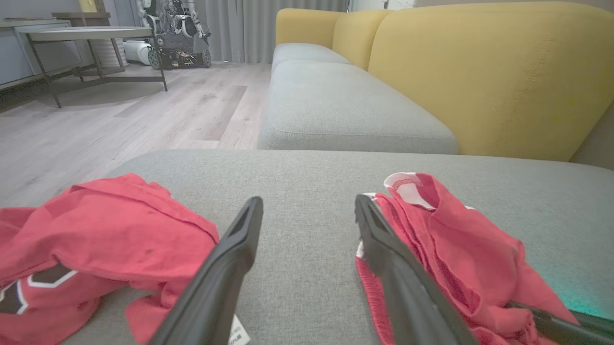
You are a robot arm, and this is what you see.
Where in the image can you see a grey metal-legged table? It may not be in the frame, in which case answer None. 86,33
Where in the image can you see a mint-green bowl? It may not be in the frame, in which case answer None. None
Give a pixel on a mustard-yellow padded backrest, and its distance along the optical axis in m. It may not be in the frame, in which case answer None. 479,81, 0.63 m
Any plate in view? no
